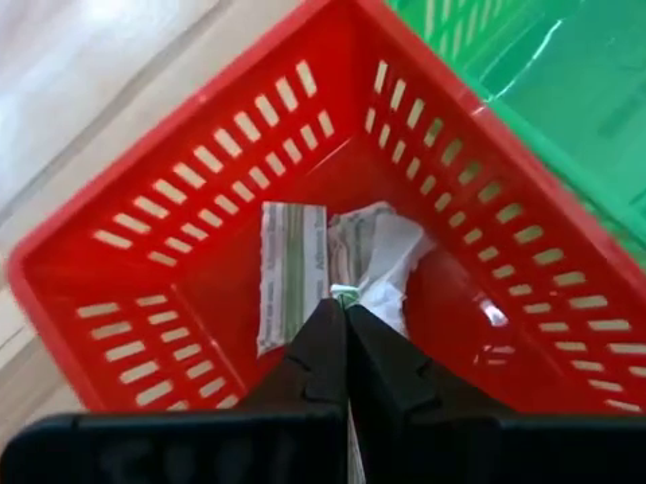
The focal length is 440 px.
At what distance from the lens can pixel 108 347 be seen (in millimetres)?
113

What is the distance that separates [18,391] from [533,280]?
184 millimetres

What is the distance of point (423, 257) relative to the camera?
14.8 centimetres

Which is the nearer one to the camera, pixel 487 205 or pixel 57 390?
pixel 487 205

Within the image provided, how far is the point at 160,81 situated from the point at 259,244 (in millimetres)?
78

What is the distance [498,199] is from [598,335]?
0.143 feet

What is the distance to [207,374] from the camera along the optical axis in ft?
0.465

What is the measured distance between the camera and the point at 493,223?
0.120 metres

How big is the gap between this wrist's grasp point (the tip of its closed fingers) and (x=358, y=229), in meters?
0.043

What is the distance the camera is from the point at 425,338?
0.147 meters

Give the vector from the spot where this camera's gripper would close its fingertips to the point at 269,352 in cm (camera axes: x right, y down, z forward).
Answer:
(-2.5, 1.8, 4.1)

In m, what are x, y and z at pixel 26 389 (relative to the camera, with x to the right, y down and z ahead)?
(-0.112, 0.056, 0.159)

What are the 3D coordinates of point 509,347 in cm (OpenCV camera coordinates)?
(6.1, 3.5, 14.3)

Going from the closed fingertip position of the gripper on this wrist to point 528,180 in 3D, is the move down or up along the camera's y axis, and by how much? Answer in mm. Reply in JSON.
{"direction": "up", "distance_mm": 33}

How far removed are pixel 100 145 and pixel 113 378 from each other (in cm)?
10.2

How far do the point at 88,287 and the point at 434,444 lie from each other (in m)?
0.105

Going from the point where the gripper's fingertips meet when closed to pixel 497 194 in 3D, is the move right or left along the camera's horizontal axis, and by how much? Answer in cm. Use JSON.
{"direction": "right", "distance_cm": 3.6}

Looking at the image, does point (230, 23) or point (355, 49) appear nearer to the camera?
point (355, 49)

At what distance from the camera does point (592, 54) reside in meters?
0.156

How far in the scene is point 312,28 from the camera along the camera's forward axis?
4.21 inches

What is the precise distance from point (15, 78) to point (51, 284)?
0.390 ft

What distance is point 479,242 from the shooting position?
0.441 ft

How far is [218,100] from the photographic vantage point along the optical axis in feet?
0.354

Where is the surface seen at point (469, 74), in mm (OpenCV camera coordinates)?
(52, -60, 157)

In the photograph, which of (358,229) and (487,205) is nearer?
(487,205)
